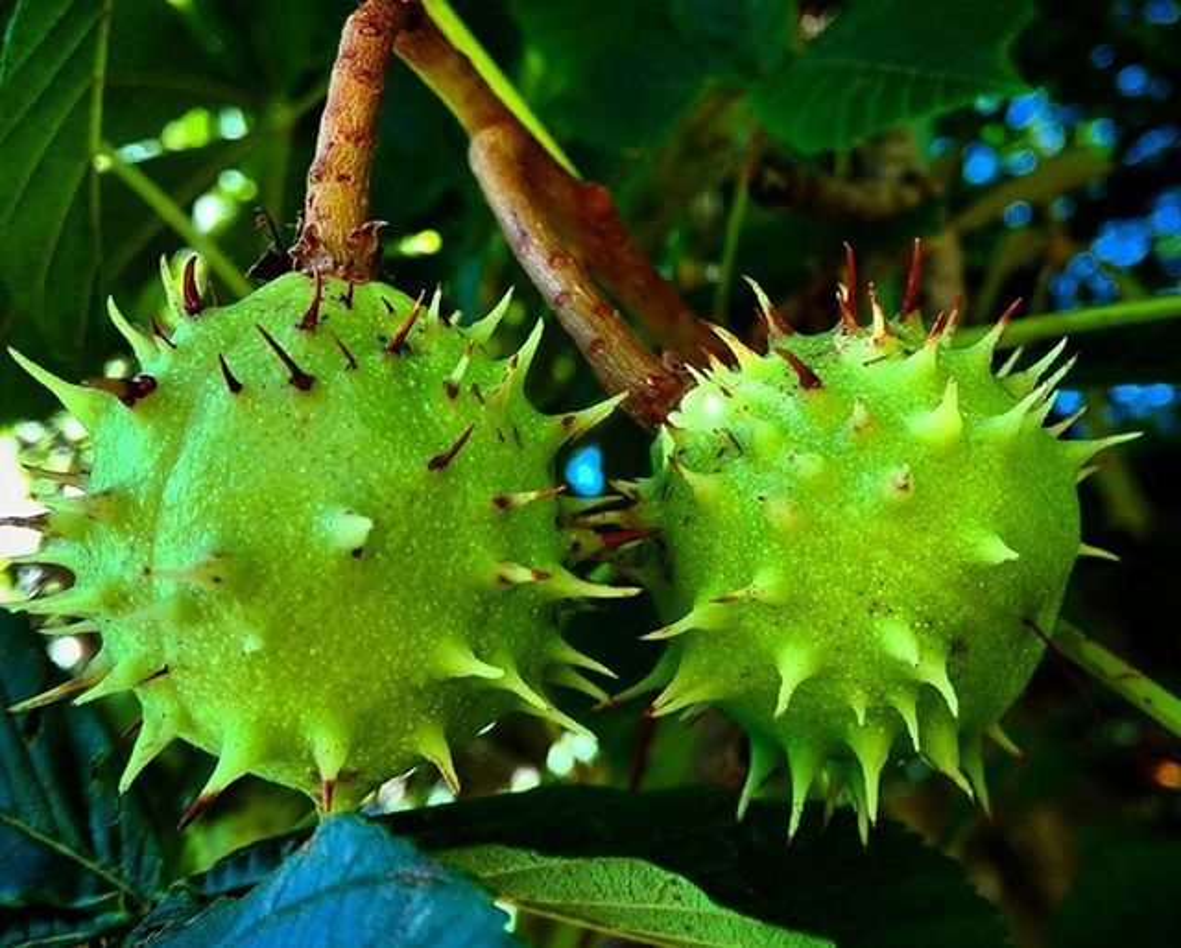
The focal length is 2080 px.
Q: how far away is the brown-tipped spine at pixel x=849, y=290 from the spiny seed pod at pixel x=862, y=546
(in cm) Reply in plain English.
A: About 2.7 centimeters, straight-line.
Q: the green spiky husk at pixel x=320, y=541 how wide
(in cm) Reply in plain English.
A: Probably around 5.0 centimeters.
Q: What width must the gripper clear to close on the spiny seed pod at pixel x=862, y=546, in cm? Reply in plain English.
A: The spiny seed pod at pixel x=862, y=546: about 5.0 centimeters.
Q: Determine the distance from the green spiky husk at pixel x=320, y=541 to the branch at pixel x=569, y=281. (in cm) Reply in plain English.
A: Roughly 4.7 centimeters in a straight line.
Q: Find the distance between the branch at pixel x=569, y=281 and the camera. (in cm) Reply in plain English.
A: 21.0 centimeters or so.
